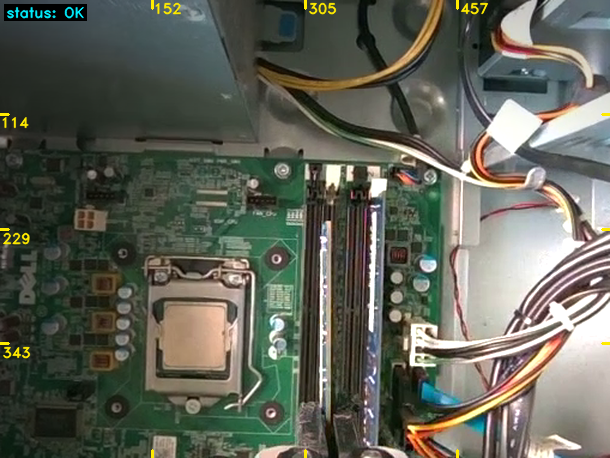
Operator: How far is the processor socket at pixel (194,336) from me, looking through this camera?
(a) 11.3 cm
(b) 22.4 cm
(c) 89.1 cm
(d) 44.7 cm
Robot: b
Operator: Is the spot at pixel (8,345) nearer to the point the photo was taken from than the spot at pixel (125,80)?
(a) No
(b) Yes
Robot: a
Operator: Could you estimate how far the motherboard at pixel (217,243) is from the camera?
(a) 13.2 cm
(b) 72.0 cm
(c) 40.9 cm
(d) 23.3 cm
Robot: d
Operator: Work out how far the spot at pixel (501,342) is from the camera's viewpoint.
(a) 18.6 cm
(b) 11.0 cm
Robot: a
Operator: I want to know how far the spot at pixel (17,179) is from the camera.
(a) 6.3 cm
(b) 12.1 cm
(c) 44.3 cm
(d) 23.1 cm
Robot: d
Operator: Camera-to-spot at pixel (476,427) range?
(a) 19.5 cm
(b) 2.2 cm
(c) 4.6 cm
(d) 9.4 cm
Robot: a
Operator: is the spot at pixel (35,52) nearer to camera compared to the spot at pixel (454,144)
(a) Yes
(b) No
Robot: a
